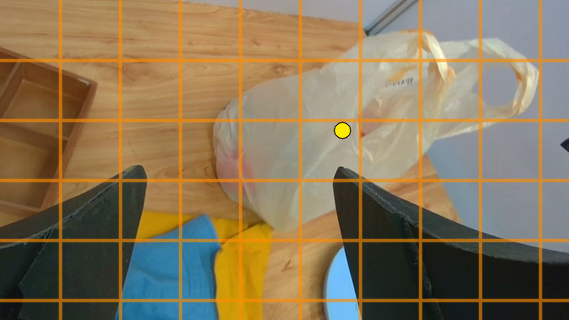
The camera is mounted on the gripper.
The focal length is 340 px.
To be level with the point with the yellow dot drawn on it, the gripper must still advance 12 cm.
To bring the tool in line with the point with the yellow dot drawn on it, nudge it right.
